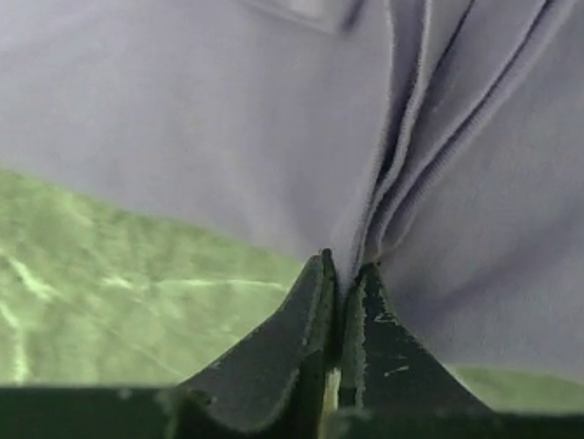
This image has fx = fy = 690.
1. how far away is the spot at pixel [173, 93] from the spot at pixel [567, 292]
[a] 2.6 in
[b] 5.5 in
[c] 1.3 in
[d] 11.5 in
[b] 5.5 in
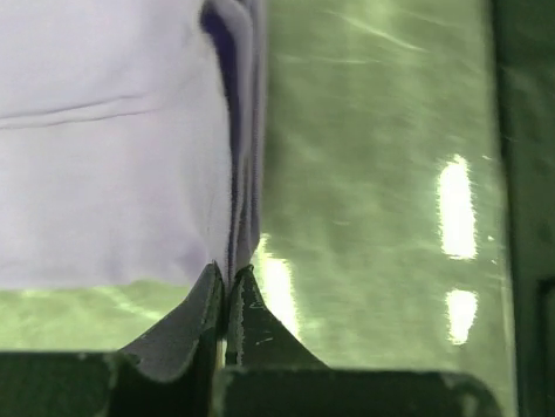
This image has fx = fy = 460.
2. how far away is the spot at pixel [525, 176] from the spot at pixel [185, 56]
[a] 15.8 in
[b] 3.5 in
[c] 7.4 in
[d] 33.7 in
[c] 7.4 in
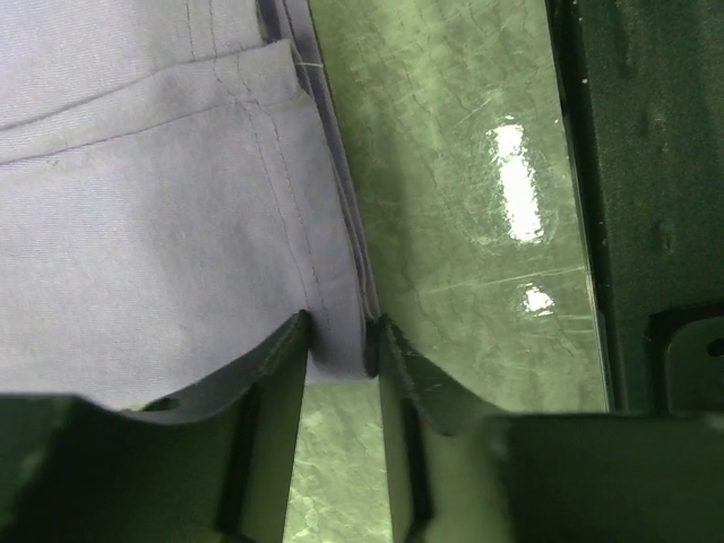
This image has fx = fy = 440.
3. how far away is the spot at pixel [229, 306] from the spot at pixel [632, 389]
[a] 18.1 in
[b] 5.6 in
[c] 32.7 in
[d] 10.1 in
[b] 5.6 in
